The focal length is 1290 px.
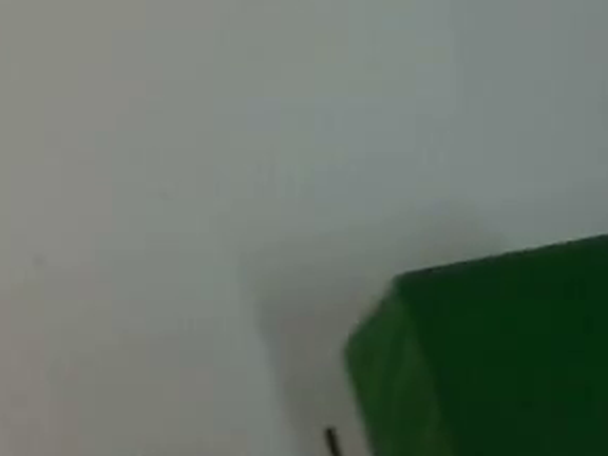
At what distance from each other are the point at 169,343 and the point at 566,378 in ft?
0.272

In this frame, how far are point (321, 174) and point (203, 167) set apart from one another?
25mm

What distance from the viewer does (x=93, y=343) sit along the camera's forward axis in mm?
254

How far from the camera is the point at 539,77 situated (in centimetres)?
29.7

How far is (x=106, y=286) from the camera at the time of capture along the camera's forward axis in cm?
25.9

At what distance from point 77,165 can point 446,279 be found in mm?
89

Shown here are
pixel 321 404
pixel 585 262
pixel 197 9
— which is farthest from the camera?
pixel 197 9

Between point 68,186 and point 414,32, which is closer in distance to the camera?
point 68,186

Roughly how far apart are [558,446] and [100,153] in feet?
0.378

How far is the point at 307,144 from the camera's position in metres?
0.279

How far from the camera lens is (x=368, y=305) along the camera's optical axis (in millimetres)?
268

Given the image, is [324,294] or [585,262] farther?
[324,294]

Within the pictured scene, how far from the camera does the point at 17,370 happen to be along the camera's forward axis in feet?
0.820

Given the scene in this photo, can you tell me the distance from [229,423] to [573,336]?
73mm

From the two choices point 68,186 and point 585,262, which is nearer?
point 585,262

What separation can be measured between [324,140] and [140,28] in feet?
0.146

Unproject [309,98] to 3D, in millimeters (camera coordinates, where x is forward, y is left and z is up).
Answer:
(284, -1, 28)

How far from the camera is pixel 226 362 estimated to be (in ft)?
0.845

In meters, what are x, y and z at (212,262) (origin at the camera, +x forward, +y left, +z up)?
(0.265, 0.018, -0.007)

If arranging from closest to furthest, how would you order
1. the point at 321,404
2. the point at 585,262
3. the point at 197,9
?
1. the point at 585,262
2. the point at 321,404
3. the point at 197,9

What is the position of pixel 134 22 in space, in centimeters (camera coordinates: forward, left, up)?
(28.3, 3.5, 4.3)

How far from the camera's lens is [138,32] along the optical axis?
282mm

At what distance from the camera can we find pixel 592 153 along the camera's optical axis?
29.2 cm
